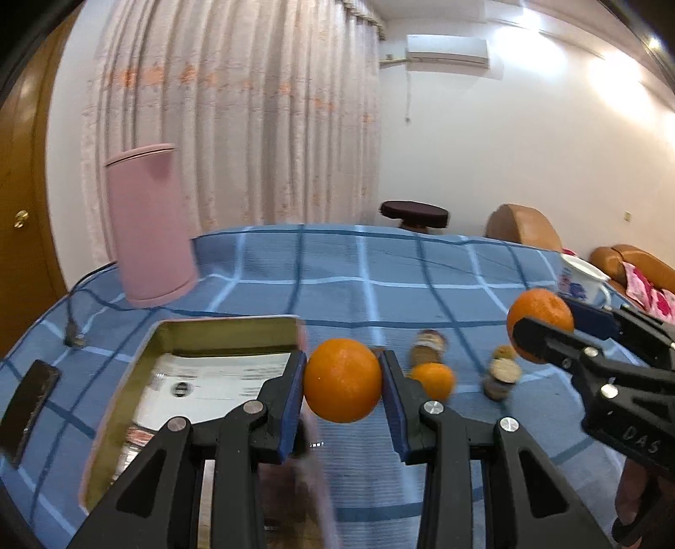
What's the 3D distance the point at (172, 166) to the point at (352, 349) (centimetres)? 35.3 centimeters
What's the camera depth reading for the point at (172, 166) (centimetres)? 27.6 centimeters
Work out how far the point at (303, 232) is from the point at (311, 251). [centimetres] 4.2 centimeters
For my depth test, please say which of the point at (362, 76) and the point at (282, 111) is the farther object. the point at (362, 76)
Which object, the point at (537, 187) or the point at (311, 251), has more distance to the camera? the point at (537, 187)
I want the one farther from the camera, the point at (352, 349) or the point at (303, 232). the point at (303, 232)
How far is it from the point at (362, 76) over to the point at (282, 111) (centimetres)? 119.5 centimeters
